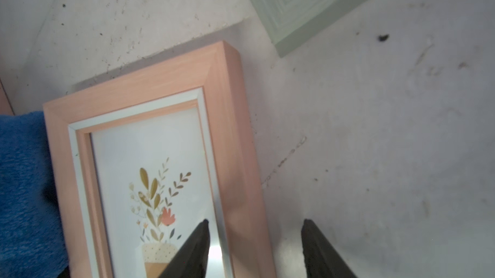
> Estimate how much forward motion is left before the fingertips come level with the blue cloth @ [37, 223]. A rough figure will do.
About 0.02 metres.
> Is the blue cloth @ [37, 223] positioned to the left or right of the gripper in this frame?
I'm going with left.
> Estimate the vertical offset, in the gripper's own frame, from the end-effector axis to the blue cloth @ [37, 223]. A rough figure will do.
Move the gripper 0.02 metres down.
